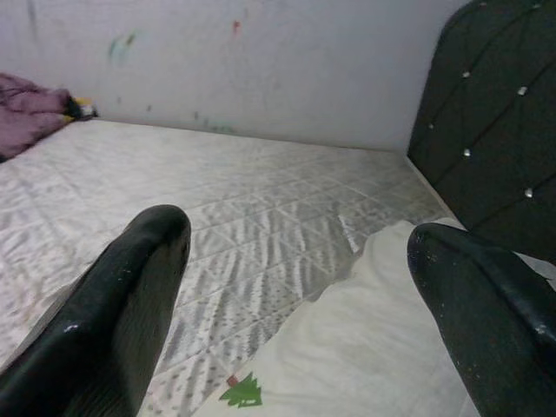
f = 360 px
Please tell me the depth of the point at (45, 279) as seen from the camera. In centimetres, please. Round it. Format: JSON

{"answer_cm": 60}

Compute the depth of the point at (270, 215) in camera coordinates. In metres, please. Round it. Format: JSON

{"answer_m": 0.87}

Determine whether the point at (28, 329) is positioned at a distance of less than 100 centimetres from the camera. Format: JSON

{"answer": true}

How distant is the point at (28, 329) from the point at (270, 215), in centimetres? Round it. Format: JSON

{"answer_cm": 52}

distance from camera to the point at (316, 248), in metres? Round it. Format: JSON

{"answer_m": 0.77}

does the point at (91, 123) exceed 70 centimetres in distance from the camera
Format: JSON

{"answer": true}

